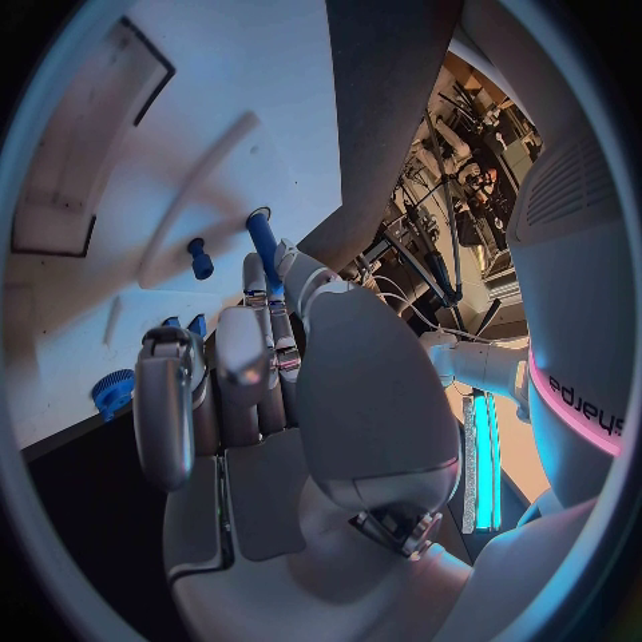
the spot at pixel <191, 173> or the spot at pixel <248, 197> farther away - the spot at pixel <248, 197>
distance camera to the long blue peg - 5.0 inches
